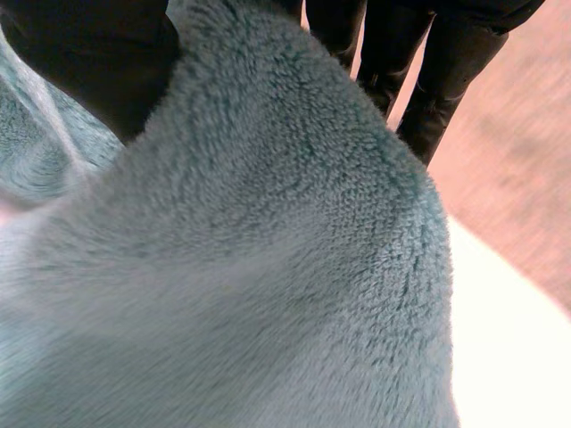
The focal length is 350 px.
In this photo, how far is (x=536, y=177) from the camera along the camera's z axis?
0.555 meters

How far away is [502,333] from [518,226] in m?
0.222

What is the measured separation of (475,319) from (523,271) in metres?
0.238

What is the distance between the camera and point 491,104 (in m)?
0.556

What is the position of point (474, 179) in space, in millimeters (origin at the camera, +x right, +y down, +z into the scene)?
(329, -54, 600)

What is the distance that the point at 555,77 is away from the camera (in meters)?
0.508

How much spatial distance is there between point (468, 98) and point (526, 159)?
5.23 inches

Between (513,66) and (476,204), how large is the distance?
0.224 m

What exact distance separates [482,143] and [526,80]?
107 millimetres

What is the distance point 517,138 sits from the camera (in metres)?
0.553

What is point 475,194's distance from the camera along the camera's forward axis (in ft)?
1.985

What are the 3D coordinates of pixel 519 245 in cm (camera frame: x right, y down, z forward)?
(40.5, 5.9, 59.5)

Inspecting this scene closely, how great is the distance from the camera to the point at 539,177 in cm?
55.3

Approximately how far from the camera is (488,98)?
1.824ft

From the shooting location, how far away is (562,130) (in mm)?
522

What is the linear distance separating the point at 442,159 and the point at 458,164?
0.091 feet

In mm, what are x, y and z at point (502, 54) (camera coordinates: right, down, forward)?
(336, -239, 530)

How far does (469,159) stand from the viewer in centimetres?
59.4
